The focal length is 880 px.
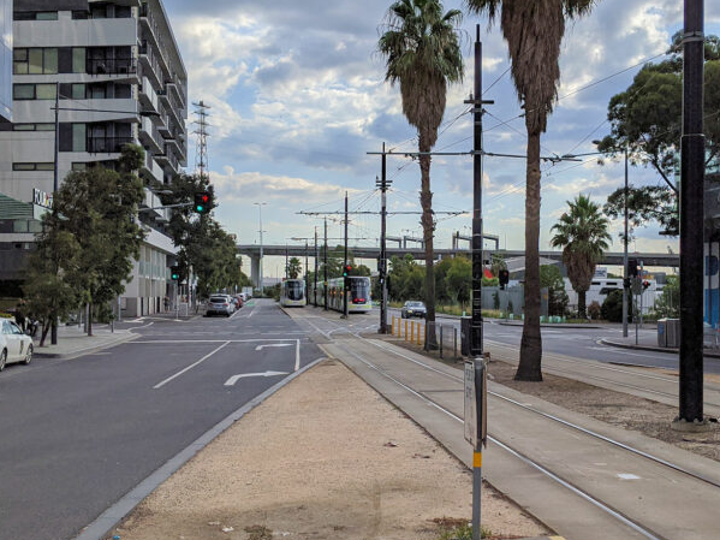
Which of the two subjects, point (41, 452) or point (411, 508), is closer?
point (411, 508)

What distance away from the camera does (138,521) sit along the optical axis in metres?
7.58

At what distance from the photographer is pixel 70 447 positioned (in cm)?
1151

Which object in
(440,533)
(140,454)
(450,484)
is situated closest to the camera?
(440,533)

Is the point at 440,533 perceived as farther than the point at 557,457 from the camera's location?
No

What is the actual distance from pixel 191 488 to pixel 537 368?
1201 centimetres

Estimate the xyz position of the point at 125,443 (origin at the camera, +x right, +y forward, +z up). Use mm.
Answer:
(-3098, 11924, -2305)

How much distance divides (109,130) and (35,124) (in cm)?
513

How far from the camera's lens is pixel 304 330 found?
47.5m

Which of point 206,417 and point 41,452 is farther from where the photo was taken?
point 206,417

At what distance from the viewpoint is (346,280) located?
6261cm

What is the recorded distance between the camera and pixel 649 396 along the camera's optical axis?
55.2 ft

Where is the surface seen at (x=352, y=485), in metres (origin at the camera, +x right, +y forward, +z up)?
(-0.07, 8.91, -2.18)

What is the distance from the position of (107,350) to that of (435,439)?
2286cm

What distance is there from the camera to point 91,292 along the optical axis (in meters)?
36.3

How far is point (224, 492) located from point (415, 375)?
43.1ft

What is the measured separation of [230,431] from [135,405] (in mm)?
3803

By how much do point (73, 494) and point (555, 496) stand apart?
15.3ft

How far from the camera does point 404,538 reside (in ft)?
22.4

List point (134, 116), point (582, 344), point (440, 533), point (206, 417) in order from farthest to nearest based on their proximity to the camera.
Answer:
point (134, 116), point (582, 344), point (206, 417), point (440, 533)

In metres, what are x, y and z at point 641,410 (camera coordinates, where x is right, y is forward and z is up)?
(4.74, 14.46, -2.37)

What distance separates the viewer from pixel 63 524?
24.9ft

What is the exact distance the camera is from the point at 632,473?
30.2ft
